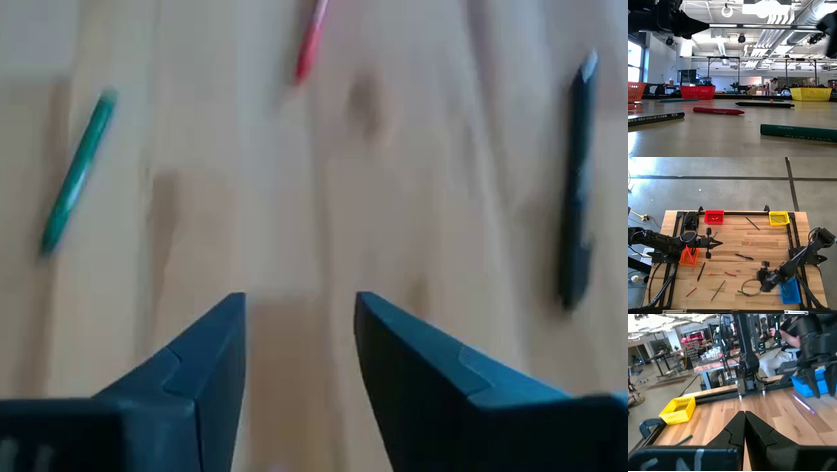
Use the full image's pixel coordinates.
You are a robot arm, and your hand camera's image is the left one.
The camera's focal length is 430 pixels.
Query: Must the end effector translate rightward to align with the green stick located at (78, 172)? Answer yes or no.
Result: No
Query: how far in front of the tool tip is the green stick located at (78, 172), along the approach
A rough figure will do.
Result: Approximately 11 centimetres
